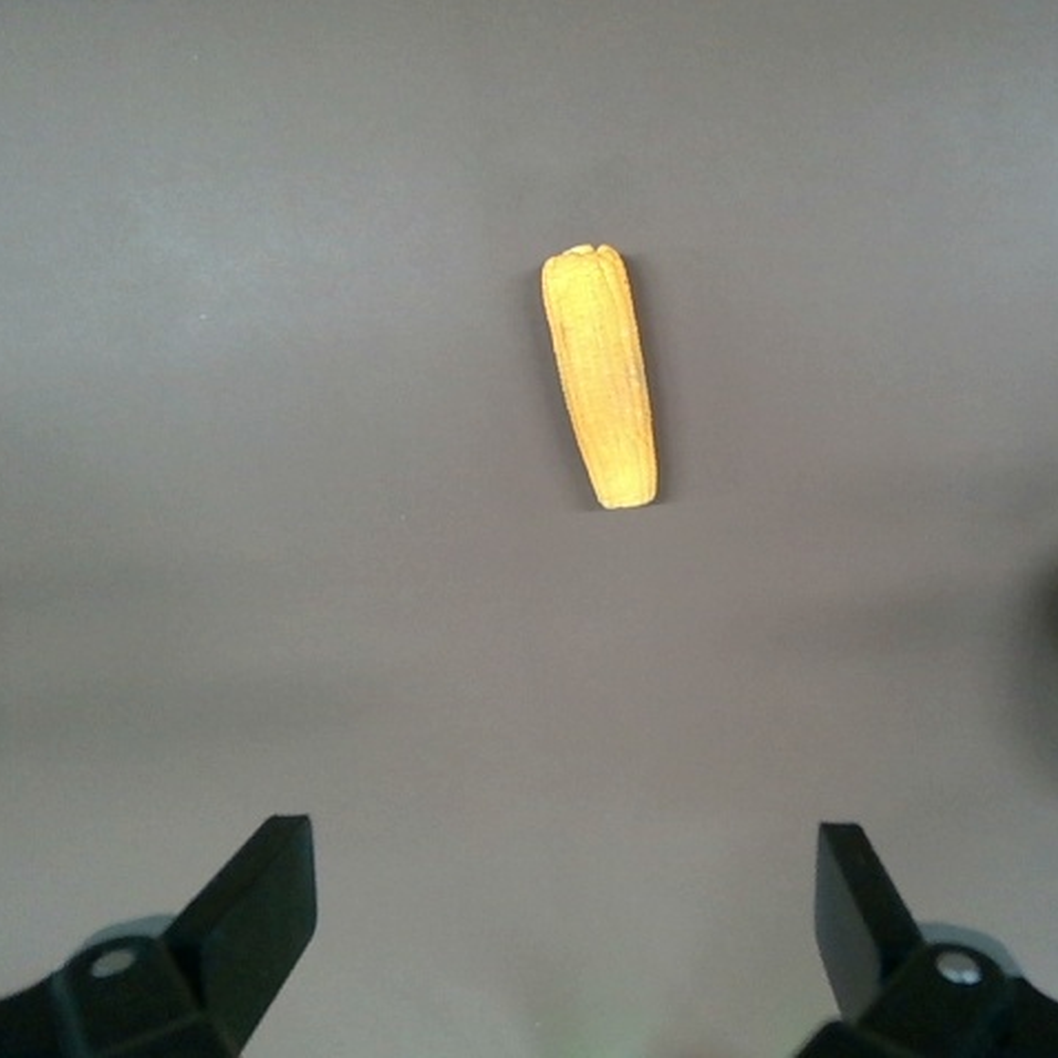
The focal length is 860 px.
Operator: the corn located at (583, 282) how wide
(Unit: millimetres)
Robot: 48mm
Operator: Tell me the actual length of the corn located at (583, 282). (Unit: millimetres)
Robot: 151mm
